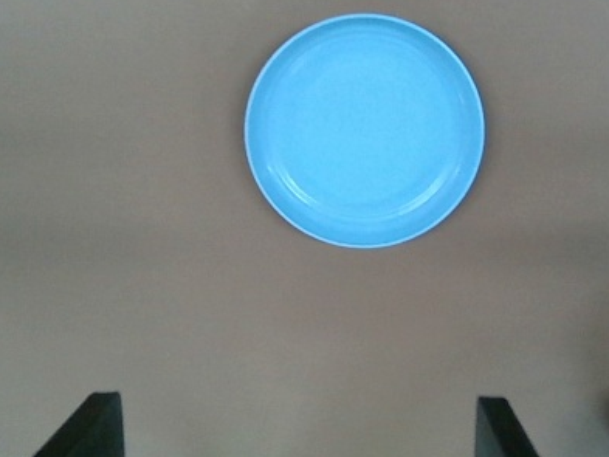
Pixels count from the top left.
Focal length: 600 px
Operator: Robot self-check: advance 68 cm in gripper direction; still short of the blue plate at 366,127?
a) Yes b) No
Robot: b
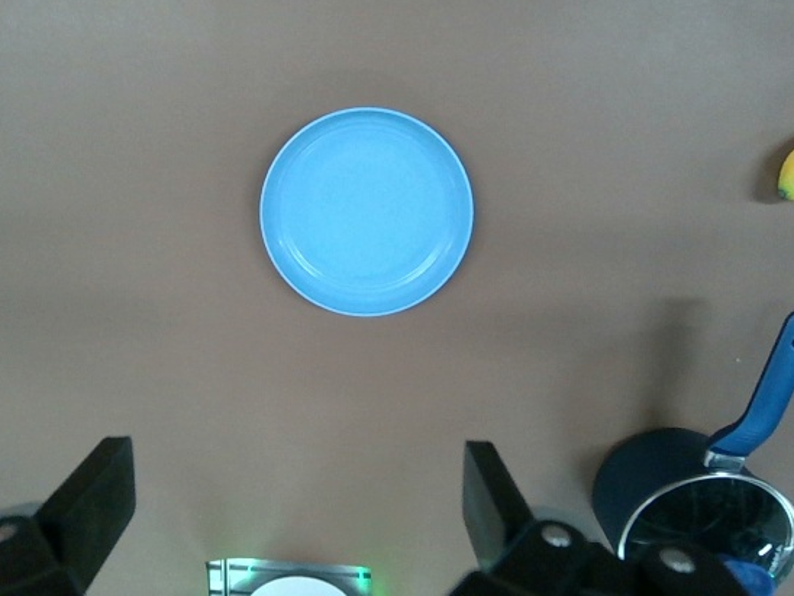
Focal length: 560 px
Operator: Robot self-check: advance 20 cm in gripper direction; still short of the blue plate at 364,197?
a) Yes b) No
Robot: a
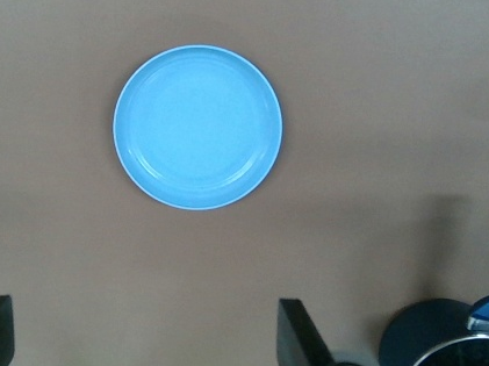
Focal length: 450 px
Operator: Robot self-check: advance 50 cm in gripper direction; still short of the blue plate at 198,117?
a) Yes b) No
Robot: b
